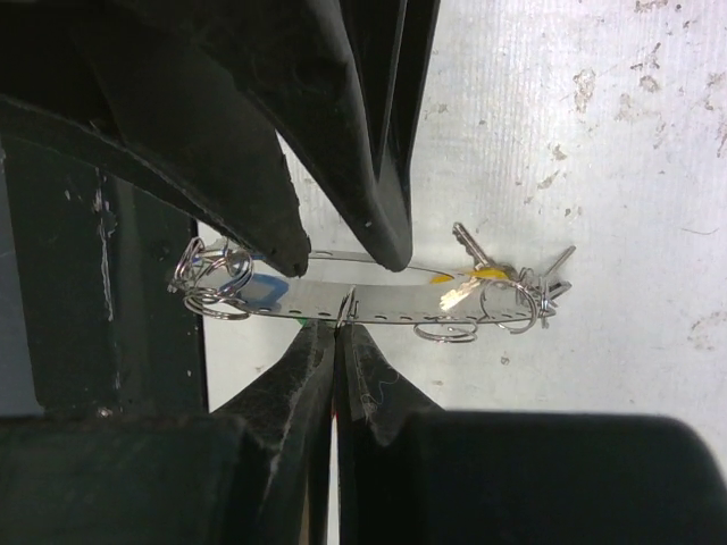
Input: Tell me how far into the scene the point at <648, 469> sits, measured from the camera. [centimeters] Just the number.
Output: 3.2
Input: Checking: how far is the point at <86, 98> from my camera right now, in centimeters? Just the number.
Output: 8.1
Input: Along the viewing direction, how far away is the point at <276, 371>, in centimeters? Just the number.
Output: 9.9
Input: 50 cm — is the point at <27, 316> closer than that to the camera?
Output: yes
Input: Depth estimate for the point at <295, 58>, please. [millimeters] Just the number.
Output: 72
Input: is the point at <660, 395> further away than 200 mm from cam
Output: yes
